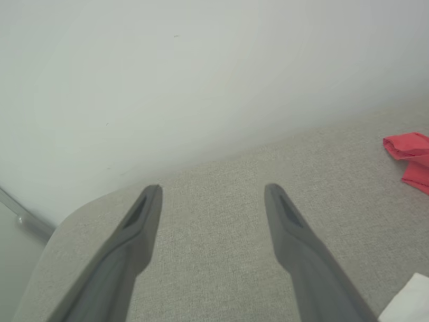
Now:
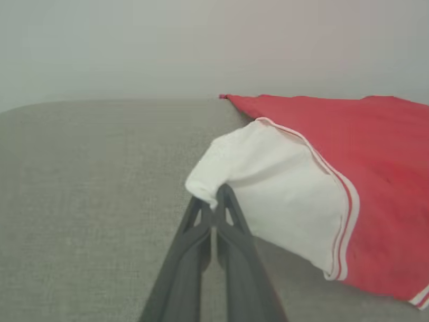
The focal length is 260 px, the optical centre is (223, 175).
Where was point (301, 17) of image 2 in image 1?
[291, 35]
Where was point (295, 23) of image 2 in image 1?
[286, 43]
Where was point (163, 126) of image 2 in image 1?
[187, 198]
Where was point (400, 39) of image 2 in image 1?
[405, 16]
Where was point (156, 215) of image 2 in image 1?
[199, 308]
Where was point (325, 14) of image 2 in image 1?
[315, 23]
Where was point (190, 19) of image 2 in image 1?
[186, 78]
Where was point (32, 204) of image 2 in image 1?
hidden
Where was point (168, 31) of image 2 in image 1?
[170, 95]
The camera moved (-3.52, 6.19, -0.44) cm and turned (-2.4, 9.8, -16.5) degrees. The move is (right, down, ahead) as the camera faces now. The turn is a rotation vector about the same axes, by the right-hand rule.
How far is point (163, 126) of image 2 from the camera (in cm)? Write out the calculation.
Match in image 1: (187, 198)
Lens distortion: small
Without the rotation = (187, 198) rotated by (2.4, -9.8, 16.5) degrees = (137, 170)
Parallax in y = 170 − 126 = 44 px
Pixels from centre = 170 − 175 = -5 px
Depth = (focal length × move down − pixels from centre × move ahead) ÷ parallax = (260 × 6.19 − (-5) × (-0.44)) ÷ 44 = (1609.4 − 2.2) ÷ 44 = 1607.2 ÷ 44 = 36.5 cm
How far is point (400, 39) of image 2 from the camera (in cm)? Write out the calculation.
Match in image 1: (405, 16)
Lens distortion: too large to triangulate
Estimated depth ≈ 53.5 cm
